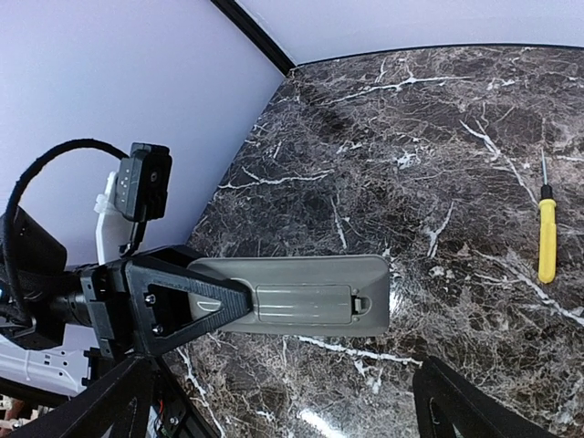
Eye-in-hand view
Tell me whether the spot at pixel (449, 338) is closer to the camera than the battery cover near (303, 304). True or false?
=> False
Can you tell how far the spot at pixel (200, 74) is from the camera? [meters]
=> 0.628 meters
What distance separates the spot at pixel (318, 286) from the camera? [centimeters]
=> 17.2 centimeters
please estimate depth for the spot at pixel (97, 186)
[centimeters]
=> 53.8 centimeters
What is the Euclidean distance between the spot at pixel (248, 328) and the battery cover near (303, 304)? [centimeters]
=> 4.3 centimeters
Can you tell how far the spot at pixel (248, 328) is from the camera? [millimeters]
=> 192 millimeters
